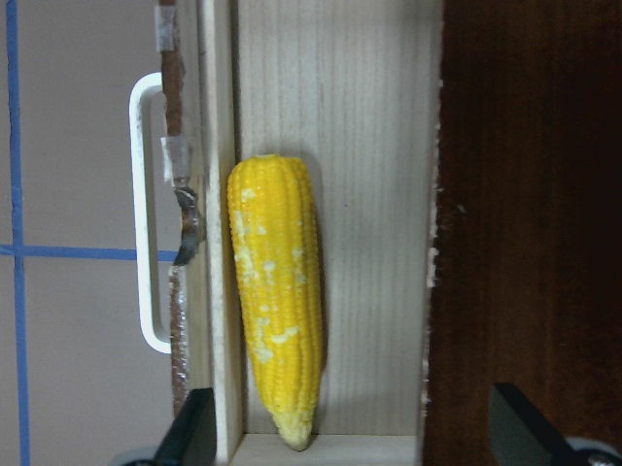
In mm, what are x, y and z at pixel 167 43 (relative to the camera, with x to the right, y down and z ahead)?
(-74, -95, 226)

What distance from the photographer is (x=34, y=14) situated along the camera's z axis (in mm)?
400

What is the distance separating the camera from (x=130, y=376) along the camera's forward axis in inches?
17.10

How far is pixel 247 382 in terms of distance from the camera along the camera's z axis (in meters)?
0.29

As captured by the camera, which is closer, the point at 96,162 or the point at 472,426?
the point at 472,426

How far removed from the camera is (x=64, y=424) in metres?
0.44

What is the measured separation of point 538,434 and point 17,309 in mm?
467

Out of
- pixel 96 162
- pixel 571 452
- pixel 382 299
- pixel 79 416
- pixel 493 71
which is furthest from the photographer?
pixel 79 416

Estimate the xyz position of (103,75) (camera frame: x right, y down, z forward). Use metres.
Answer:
(-0.191, -0.142, 0.405)

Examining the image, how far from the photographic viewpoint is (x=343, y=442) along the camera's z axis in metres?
0.30

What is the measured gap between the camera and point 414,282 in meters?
0.29

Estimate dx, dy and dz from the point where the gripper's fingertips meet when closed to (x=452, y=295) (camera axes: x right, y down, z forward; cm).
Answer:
(5.2, -2.9, 4.9)

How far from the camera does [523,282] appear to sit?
20.9 cm

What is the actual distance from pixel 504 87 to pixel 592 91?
39 millimetres

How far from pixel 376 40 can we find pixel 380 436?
0.26m

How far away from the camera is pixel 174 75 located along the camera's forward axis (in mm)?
228

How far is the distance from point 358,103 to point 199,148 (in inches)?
4.01

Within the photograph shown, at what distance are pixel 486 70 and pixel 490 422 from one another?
146mm

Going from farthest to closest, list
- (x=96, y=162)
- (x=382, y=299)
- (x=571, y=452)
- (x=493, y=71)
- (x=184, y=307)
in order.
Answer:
1. (x=96, y=162)
2. (x=382, y=299)
3. (x=184, y=307)
4. (x=493, y=71)
5. (x=571, y=452)

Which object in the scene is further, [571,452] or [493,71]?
[493,71]

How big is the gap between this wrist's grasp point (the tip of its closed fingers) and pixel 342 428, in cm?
16.0

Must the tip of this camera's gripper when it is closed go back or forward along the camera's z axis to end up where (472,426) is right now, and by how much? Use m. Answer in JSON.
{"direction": "forward", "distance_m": 0.055}

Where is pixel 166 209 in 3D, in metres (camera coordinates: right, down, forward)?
(-0.137, -0.021, 0.416)

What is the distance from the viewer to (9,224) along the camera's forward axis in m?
0.42

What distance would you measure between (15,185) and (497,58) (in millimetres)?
422

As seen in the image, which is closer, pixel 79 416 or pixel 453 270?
pixel 453 270

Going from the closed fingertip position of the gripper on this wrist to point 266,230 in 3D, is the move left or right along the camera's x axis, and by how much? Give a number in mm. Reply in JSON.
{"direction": "left", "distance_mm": 39}
